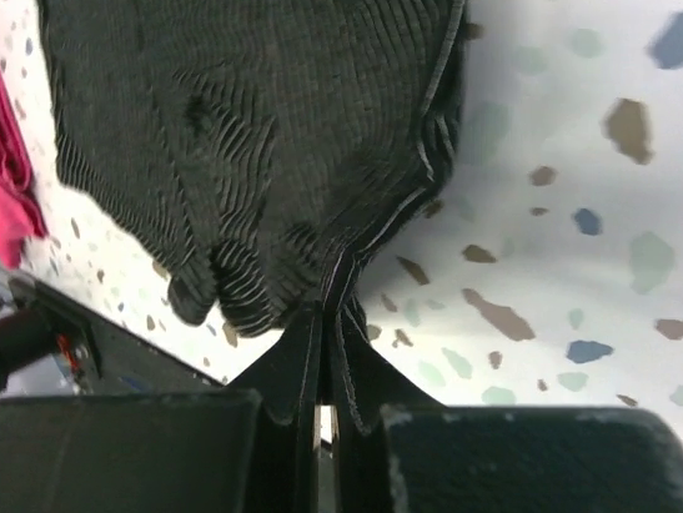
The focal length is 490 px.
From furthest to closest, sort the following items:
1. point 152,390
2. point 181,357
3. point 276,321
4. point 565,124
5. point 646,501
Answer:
1. point 152,390
2. point 181,357
3. point 276,321
4. point 565,124
5. point 646,501

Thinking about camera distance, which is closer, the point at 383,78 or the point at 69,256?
the point at 383,78

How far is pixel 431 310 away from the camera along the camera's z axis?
0.704 feet

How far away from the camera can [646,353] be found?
16.5 cm

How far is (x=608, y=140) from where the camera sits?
0.148 m

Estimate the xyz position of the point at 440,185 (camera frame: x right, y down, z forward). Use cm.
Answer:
(3.5, -2.5, 17.4)

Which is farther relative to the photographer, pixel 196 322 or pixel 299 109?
pixel 196 322

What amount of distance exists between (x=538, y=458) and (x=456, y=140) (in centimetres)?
15.5

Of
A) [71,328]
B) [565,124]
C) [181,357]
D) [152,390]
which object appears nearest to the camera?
[565,124]

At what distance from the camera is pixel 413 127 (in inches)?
6.72

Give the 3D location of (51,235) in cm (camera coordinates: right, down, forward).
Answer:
(-28.4, -2.1, 47.1)

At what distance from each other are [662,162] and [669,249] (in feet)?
0.087

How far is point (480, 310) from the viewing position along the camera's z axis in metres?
0.199

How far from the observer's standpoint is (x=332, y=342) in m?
0.107

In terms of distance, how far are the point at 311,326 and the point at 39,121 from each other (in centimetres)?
38.6

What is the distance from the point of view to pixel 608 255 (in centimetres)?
16.0

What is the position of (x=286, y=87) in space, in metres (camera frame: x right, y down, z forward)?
(-0.022, -0.068, 0.197)

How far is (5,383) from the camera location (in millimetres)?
492

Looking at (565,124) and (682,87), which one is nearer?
(682,87)

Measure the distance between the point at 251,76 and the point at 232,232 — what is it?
0.077 metres

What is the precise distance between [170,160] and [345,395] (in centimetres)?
22.3

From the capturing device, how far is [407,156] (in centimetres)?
17.3

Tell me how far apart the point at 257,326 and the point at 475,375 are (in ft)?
0.370
